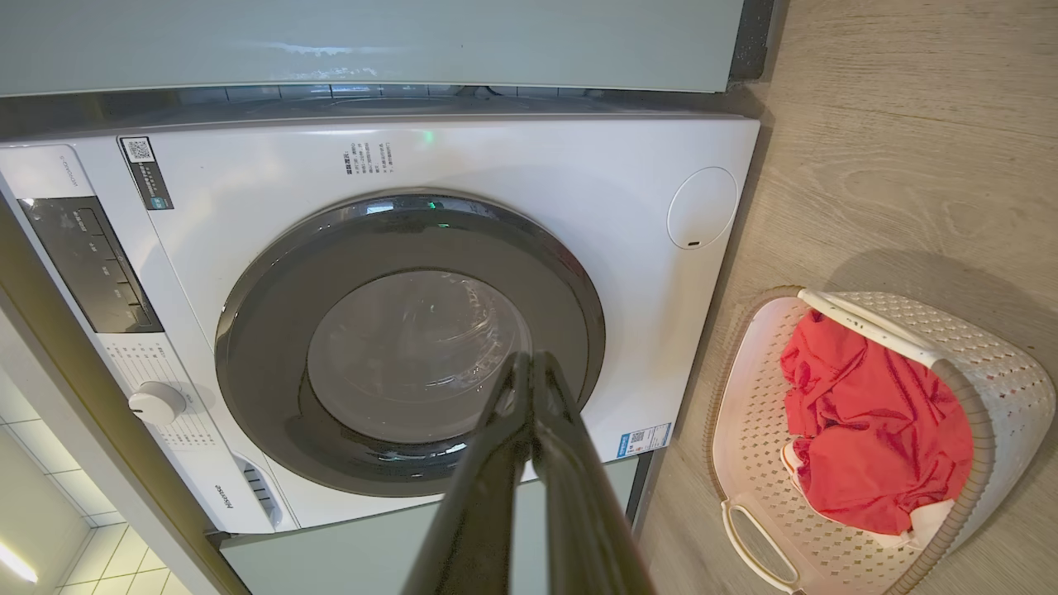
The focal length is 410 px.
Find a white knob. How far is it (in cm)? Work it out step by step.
Position in the image: (156, 403)
Endpoints: (140, 385), (174, 420)
Apparent size = √((174 − 140)² + (420 − 385)²) = 49 px
Real size ≈ 5.6 cm
Distance from the camera = focal length × real size / apparent size = 410 × 5.6 / 49 = 46.9 cm
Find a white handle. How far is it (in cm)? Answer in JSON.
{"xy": [756, 536], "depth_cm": 45.7}
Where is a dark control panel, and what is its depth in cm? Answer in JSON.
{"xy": [88, 264], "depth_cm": 40.0}
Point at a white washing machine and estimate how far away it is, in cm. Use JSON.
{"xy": [274, 197], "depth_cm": 41.1}
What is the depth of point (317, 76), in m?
0.386
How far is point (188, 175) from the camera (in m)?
0.385
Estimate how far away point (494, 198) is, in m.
0.465
